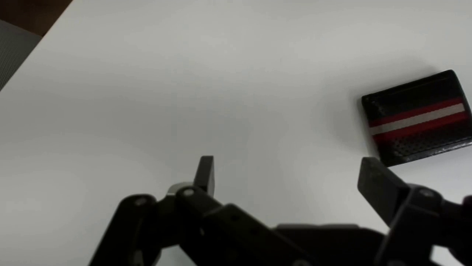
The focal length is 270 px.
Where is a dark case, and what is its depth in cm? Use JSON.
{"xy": [418, 111], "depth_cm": 30.7}
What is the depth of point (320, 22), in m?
0.34
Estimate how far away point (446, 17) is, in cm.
32.2
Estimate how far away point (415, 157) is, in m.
0.31
